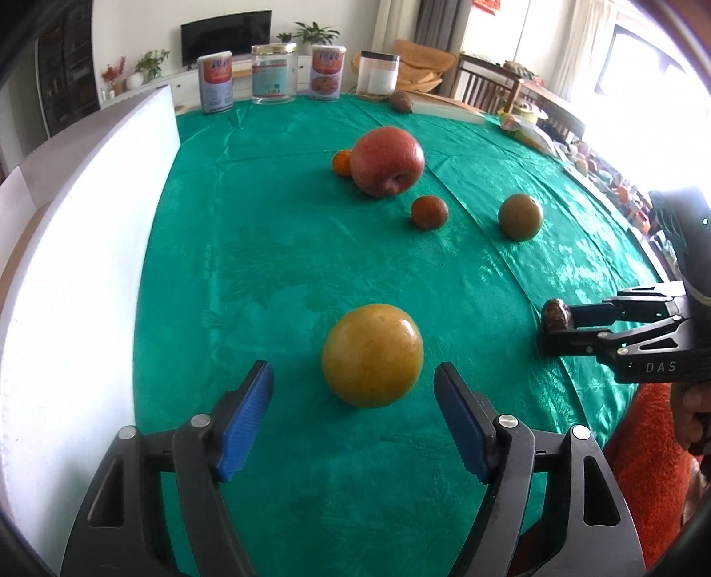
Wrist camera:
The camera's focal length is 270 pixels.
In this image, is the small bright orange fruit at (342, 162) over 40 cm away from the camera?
no

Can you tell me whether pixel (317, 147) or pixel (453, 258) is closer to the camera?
pixel (453, 258)

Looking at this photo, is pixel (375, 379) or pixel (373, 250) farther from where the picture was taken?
pixel (373, 250)

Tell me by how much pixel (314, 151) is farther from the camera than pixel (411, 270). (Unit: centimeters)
9.5 cm

